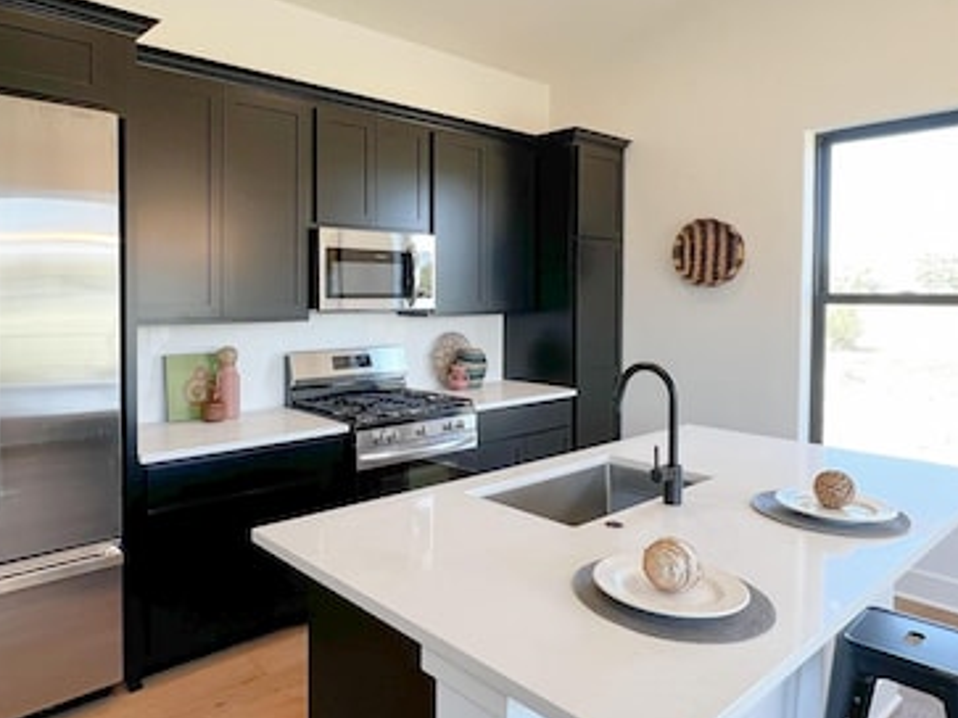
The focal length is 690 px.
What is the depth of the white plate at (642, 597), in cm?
123.0
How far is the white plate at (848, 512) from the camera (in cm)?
169.6
